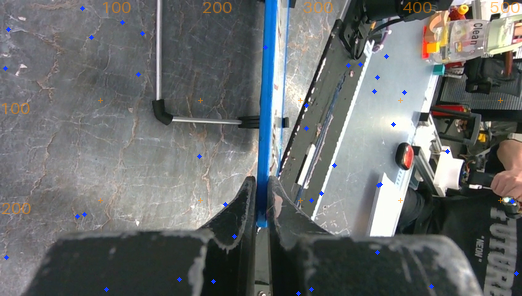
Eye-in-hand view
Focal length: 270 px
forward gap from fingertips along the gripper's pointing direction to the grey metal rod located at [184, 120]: 11.4 centimeters
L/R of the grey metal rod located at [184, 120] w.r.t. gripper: Left
